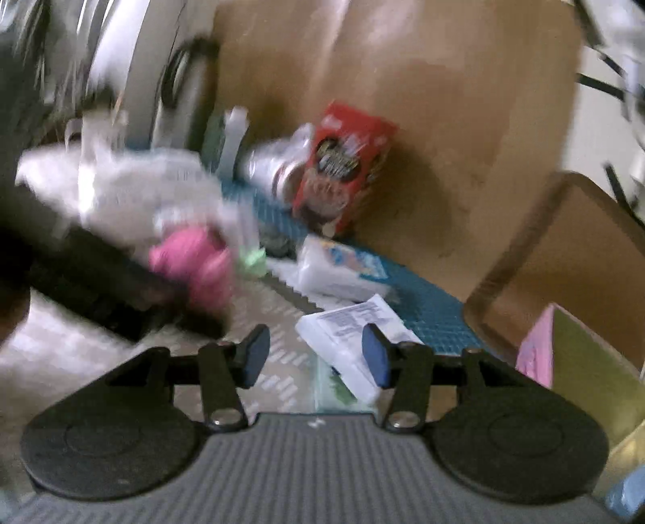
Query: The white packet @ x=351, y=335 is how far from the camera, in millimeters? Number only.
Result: 203
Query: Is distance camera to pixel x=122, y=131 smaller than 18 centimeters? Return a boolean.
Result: false
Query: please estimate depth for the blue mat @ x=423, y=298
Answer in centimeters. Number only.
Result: 37.1
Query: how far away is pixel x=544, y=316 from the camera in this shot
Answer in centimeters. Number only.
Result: 29.1
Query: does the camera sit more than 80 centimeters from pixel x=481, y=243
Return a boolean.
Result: false
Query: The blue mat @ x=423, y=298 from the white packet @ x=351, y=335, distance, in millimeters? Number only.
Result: 204
